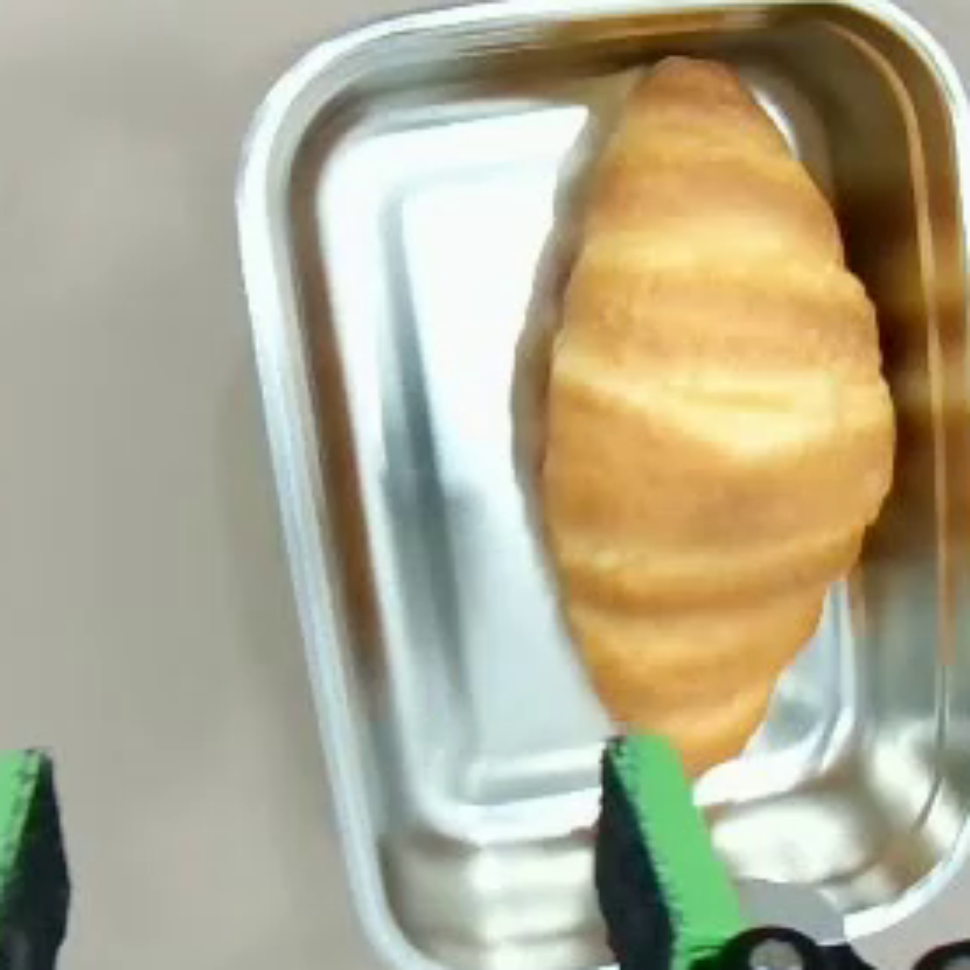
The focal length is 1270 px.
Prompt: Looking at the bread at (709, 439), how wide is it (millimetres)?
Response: ~70 millimetres

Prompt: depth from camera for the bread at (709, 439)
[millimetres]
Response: ~220 millimetres

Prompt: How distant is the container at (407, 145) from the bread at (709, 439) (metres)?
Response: ~0.087 metres

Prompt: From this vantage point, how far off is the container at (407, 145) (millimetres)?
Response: ~253 millimetres

